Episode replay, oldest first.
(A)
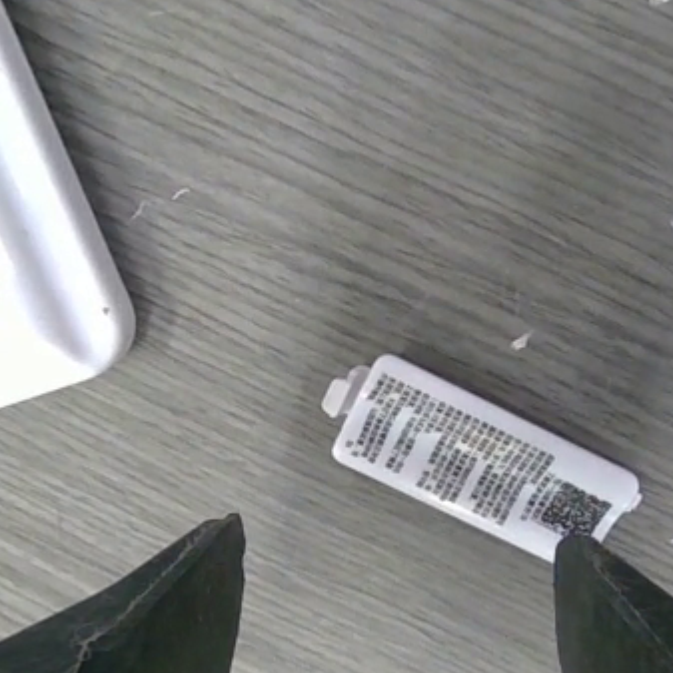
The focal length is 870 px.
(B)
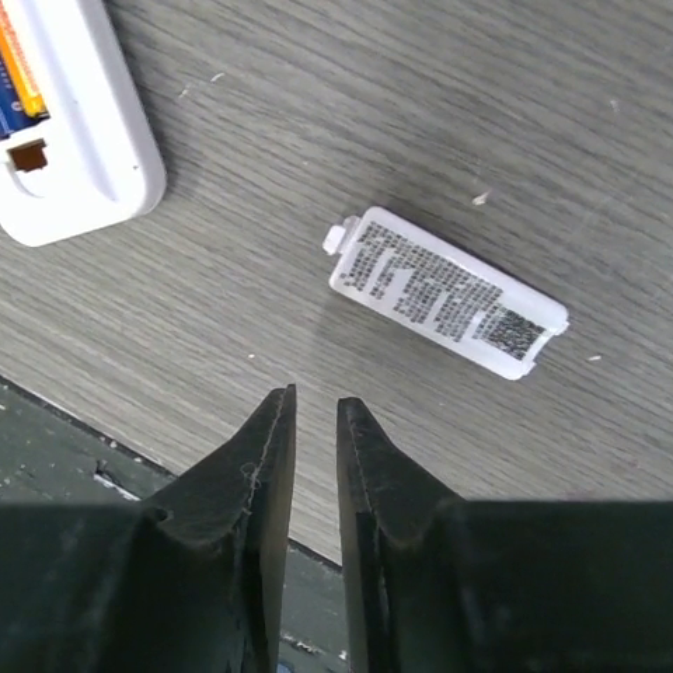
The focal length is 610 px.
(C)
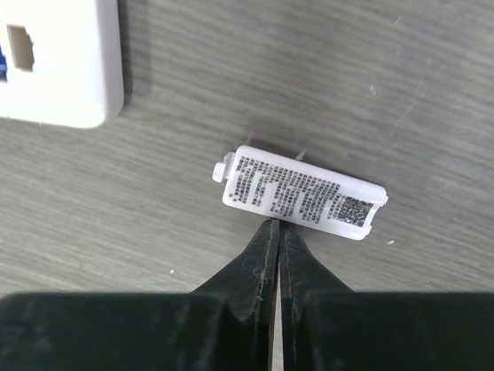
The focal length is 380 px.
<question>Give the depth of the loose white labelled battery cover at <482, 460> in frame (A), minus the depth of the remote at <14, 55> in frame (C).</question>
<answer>2.2 inches.</answer>
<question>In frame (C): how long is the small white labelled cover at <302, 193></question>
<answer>2.4 inches.</answer>
